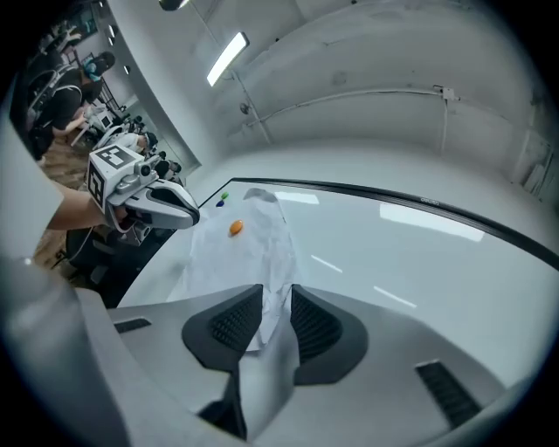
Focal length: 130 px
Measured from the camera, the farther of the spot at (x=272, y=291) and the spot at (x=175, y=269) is the spot at (x=175, y=269).
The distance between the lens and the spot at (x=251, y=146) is 273cm.
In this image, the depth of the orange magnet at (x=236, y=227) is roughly 23cm.
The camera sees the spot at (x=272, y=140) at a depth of 219cm.
